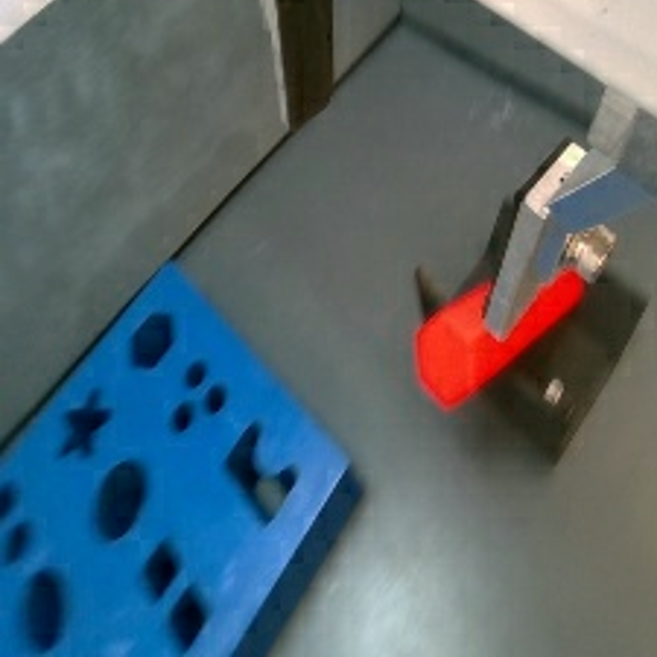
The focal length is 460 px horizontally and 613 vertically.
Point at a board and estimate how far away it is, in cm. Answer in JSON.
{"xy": [164, 480], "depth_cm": 32.3}
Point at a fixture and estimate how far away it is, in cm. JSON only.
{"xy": [573, 369], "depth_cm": 33.4}
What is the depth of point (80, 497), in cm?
33.3
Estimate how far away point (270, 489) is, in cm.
34.6
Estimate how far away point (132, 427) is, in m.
0.348
